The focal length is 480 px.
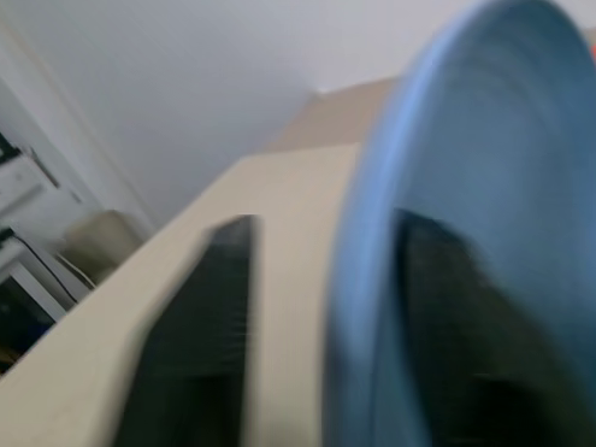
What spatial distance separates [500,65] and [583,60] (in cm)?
4.3

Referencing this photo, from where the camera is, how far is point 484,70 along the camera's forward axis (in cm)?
14.1

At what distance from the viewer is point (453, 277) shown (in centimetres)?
7.3

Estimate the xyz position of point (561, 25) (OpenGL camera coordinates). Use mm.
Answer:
(85, 64, -154)

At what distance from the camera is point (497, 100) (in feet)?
0.490

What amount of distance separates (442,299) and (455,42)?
0.065 meters

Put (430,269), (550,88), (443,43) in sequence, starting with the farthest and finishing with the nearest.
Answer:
1. (550,88)
2. (443,43)
3. (430,269)

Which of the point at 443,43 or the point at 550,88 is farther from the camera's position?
the point at 550,88

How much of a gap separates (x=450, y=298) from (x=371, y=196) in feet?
0.070

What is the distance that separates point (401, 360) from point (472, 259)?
0.065ft

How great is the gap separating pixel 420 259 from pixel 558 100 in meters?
0.131

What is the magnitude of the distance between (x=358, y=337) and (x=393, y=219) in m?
0.020

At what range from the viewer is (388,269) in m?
0.079

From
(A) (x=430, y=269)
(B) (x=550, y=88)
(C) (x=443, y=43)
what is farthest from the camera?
(B) (x=550, y=88)

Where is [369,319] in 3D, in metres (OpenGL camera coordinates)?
(0.011, -0.015, -0.075)

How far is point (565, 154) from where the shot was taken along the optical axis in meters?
0.181

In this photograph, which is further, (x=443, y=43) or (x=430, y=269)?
(x=443, y=43)

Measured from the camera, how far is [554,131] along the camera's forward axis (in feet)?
0.574

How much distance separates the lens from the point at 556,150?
0.178m

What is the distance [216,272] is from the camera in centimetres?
7.7

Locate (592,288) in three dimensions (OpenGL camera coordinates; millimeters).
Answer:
(109, -24, -183)

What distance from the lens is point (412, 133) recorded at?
0.086 metres
